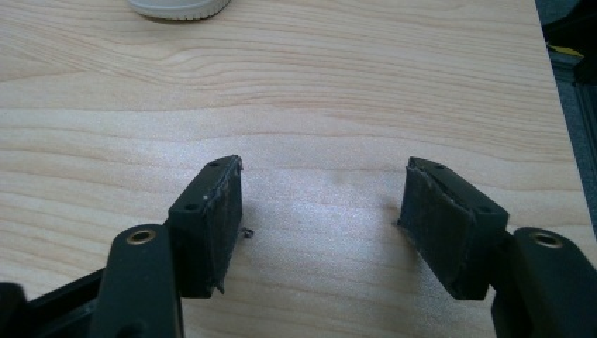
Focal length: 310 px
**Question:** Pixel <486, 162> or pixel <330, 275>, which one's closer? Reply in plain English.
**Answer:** Pixel <330, 275> is closest.

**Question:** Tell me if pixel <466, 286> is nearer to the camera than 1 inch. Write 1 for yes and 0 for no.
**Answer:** 0

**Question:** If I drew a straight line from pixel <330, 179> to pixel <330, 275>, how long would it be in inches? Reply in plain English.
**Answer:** That's roughly 1.4 inches.

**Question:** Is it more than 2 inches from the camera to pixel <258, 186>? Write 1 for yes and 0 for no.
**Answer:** 1

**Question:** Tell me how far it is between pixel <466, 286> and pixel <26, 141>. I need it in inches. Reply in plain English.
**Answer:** Approximately 6.3 inches.

